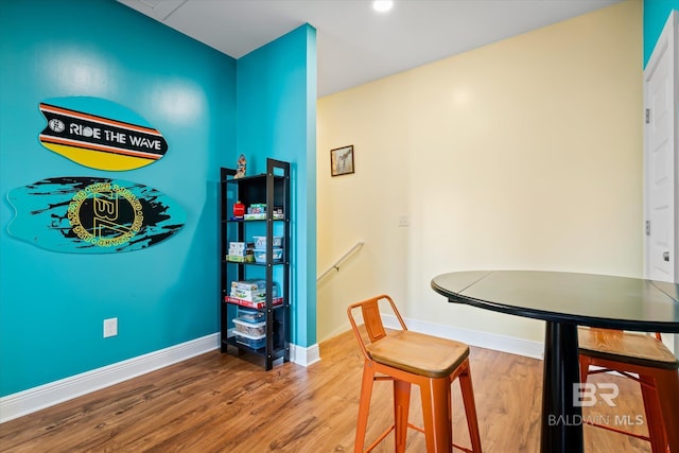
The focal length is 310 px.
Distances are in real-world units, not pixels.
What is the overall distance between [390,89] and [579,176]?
191 cm

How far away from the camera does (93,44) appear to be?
2059 millimetres

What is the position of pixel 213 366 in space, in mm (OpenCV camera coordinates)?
(-956, 1065, 2361)

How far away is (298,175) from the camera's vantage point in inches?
96.7

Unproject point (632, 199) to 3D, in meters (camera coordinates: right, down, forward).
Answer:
(2.03, -0.18, 2.15)

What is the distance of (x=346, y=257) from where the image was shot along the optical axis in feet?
11.7

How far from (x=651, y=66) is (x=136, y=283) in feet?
12.0

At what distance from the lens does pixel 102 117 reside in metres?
2.08

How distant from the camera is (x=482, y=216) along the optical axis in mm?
2754

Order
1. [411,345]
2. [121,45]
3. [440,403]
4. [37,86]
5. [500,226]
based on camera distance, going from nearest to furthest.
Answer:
[440,403]
[411,345]
[37,86]
[121,45]
[500,226]

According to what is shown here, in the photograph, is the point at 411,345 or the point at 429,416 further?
the point at 411,345

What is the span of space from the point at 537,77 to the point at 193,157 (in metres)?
2.87

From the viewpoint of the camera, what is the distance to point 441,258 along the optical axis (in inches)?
117

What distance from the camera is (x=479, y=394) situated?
196cm

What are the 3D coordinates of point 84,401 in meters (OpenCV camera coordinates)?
(-1.56, 1.07, 1.89)

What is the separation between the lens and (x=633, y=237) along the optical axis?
2145 millimetres

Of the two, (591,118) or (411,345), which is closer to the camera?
(411,345)

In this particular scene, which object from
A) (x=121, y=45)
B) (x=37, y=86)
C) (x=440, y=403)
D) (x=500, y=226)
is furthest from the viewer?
(x=500, y=226)

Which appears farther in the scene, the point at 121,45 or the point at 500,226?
the point at 500,226

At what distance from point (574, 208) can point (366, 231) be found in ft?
6.08

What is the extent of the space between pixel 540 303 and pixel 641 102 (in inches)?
87.4

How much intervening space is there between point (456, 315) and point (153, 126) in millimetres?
3000

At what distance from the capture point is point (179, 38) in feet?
8.29
